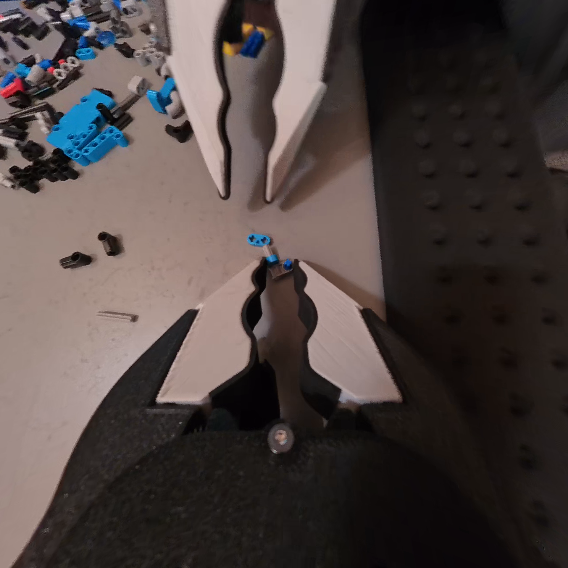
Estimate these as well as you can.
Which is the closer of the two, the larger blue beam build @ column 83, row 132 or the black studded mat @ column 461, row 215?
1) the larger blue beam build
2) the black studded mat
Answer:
2
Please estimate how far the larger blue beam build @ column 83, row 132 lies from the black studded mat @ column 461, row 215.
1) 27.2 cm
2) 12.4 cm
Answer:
1
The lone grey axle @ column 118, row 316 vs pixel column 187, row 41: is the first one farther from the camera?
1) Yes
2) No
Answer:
1
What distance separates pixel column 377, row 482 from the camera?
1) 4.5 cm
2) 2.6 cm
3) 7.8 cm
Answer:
1
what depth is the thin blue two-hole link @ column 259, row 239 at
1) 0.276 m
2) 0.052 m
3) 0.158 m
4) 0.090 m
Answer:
3
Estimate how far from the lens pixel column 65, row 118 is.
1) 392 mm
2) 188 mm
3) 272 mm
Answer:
2
